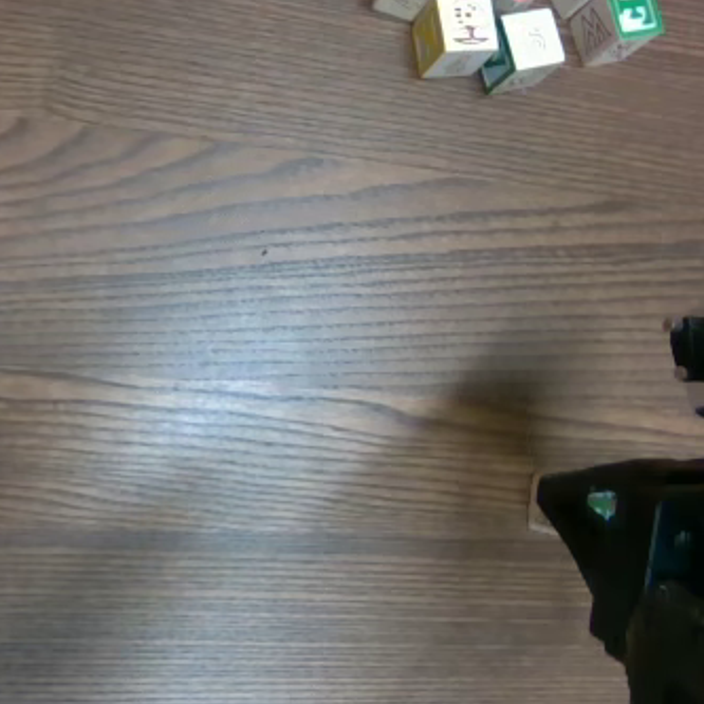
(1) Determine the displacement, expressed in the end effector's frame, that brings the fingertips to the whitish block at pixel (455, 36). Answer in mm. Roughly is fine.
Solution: The fingertips will meet the whitish block at pixel (455, 36) after a gripper-frame move of 99 mm to the right, 74 mm up and 311 mm forward.
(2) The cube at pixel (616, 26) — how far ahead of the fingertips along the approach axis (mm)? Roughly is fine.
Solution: 338 mm or so.
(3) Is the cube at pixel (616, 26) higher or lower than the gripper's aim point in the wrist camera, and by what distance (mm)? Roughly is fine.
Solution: Offset is 80 mm up.
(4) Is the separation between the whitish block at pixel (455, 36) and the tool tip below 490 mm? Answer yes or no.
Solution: Yes
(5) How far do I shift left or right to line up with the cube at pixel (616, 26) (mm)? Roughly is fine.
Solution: Roughly 191 mm to the right for the cube at pixel (616, 26).
